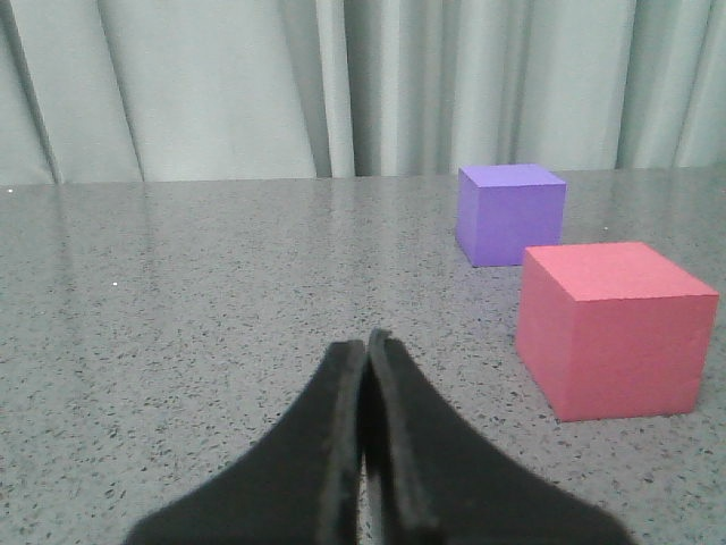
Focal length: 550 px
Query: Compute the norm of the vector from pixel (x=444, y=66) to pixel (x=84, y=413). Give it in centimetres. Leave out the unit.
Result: 52.5
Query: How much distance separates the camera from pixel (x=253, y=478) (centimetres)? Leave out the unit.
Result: 6.8
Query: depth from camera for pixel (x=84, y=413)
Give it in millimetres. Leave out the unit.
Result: 253
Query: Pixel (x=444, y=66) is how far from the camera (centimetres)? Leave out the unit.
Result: 63.9
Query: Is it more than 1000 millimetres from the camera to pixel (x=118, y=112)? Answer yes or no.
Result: No
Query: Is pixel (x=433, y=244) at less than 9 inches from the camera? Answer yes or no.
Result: No
